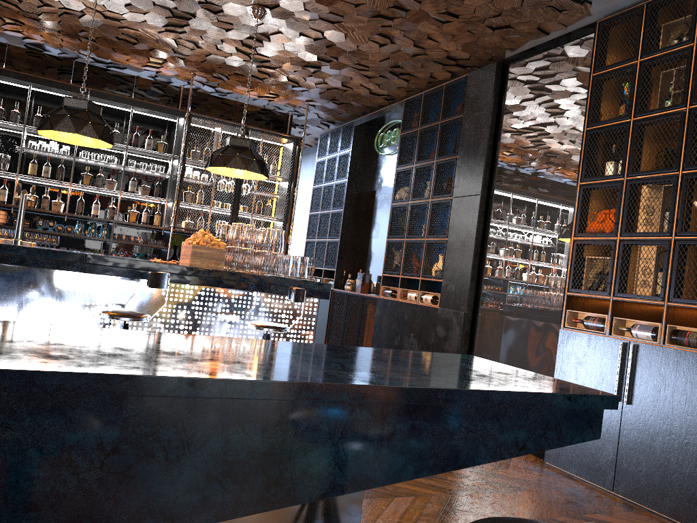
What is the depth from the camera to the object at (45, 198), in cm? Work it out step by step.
Opposite edges: (47, 187), (43, 210)
Actual span across the view ≈ 27.3 cm
Apparent span = √((47 - 43)² + (210 - 187)²) = 23 px
Focal length ≈ 600 px
Depth = focal length × actual span / apparent span = 600 × 27.3 / 23 = 712.2 cm
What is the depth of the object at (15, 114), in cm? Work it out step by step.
Opposite edges: (17, 101), (14, 123)
Actual span across the view ≈ 26.0 cm
Apparent span = √((17 - 14)² + (123 - 101)²) = 22 px
Depth = focal length × actual span / apparent span = 600 × 26.0 / 22 = 709.1 cm
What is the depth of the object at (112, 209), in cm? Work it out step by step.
Opposite edges: (113, 197), (110, 219)
Actual span across the view ≈ 27.6 cm
Apparent span = √((113 - 110)² + (219 - 197)²) = 22 px
Depth = focal length × actual span / apparent span = 600 × 27.6 / 22 = 752.7 cm
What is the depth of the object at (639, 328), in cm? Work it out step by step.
Opposite edges: (612, 326), (659, 333)
Actual span across the view ≈ 32.9 cm
Apparent span = √((659 - 612)² + (333 - 326)²) = 48 px
Depth = focal length × actual span / apparent span = 600 × 32.9 / 48 = 411.2 cm
